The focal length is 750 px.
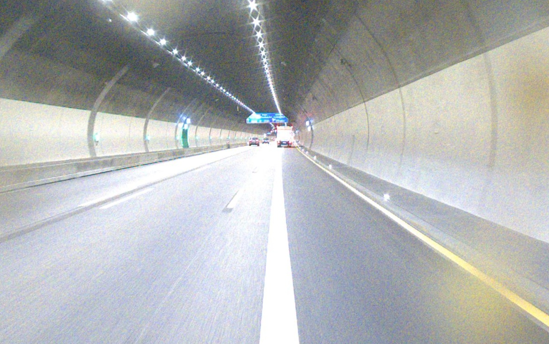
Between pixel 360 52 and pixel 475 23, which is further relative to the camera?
pixel 360 52

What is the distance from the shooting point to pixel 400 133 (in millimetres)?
24942

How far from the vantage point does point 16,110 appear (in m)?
36.2

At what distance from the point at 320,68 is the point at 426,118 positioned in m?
23.4

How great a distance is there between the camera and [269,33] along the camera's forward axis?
43.4 meters

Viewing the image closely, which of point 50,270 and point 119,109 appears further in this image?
point 119,109

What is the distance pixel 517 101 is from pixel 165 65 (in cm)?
4788

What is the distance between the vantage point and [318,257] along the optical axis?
9.79 meters

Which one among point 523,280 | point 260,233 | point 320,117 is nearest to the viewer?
point 523,280

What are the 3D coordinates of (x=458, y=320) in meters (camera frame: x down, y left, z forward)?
(1.21, -1.58, 6.43)

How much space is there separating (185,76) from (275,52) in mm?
18576

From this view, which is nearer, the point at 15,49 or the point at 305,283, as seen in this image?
the point at 305,283

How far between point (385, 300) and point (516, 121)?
665cm

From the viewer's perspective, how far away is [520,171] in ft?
40.7

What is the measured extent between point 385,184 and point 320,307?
1687 cm

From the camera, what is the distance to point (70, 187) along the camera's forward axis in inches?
893

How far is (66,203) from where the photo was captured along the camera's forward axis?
17367 millimetres

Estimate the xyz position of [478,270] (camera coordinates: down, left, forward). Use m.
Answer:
(1.12, -2.44, 8.96)

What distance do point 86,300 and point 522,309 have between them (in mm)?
4102

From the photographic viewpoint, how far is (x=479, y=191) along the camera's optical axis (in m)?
14.6

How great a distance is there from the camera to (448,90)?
17527 millimetres

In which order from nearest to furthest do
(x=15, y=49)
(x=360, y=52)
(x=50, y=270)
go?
(x=50, y=270) < (x=360, y=52) < (x=15, y=49)

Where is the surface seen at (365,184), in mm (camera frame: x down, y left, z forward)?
(379, -2923, 23978)
